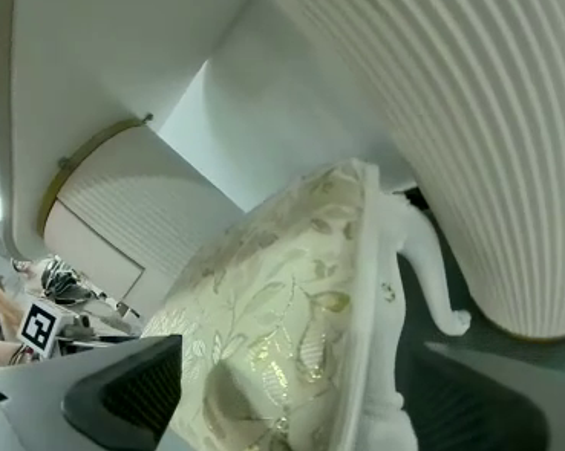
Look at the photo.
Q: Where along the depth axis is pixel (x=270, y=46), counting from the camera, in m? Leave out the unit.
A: 0.484
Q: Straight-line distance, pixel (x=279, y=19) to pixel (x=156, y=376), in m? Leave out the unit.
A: 0.639
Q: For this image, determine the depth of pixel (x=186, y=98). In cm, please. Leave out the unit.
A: 64.0
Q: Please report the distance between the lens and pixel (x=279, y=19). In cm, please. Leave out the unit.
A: 42.9
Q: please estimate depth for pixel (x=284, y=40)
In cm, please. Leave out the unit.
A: 46.6
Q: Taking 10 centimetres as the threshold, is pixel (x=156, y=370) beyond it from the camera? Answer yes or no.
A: No
